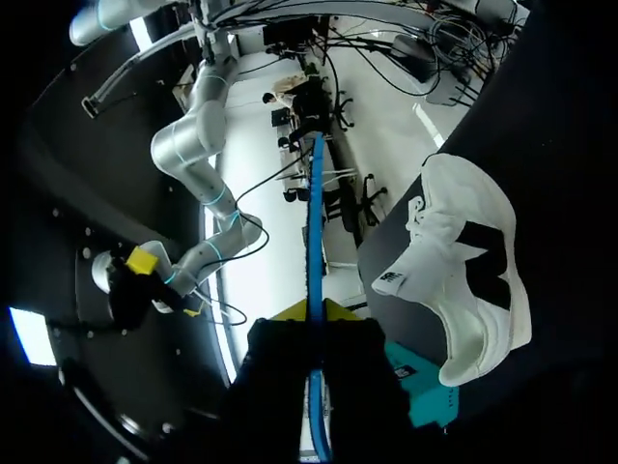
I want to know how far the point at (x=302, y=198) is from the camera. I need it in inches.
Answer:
Around 95 inches
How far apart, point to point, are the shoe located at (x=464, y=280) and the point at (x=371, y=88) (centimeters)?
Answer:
Around 231 centimeters
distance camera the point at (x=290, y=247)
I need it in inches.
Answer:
Around 127 inches
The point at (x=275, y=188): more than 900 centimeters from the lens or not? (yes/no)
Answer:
No
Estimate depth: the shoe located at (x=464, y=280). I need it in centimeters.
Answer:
Around 15 centimeters
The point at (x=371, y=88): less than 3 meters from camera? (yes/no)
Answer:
Yes
